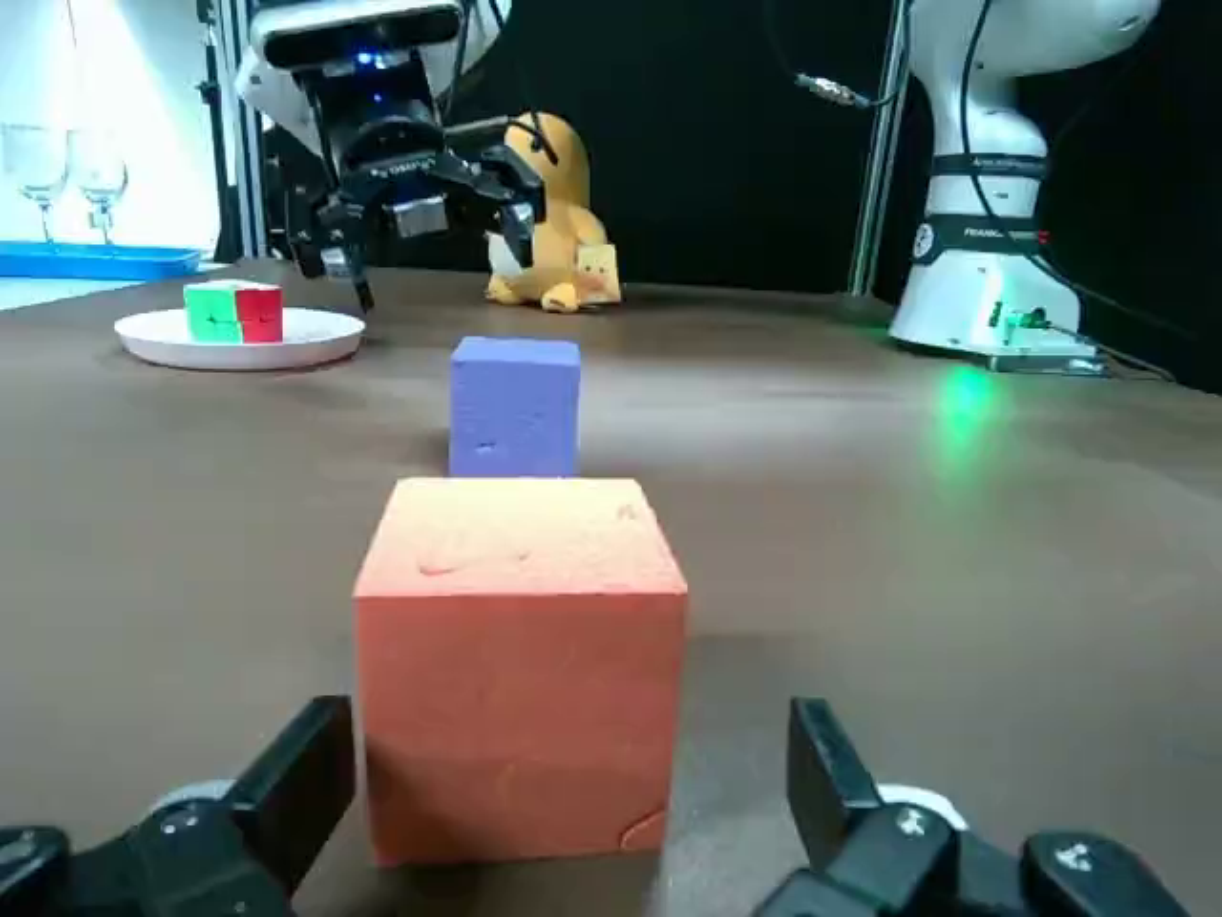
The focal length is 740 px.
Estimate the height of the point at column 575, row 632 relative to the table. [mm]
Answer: 54 millimetres.
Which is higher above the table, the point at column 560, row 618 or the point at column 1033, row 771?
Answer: The point at column 560, row 618.
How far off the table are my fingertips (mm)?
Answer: 29 millimetres.
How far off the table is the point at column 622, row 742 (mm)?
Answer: 29 millimetres.
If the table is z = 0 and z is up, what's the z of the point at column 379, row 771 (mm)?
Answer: 24 millimetres.
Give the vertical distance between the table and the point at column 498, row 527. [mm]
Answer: 63 millimetres.
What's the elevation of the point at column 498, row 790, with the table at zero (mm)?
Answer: 18 millimetres.
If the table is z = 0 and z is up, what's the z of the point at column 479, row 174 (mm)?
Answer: 146 millimetres.
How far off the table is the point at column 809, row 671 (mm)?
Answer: 0 millimetres.
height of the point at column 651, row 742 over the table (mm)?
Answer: 28 millimetres.
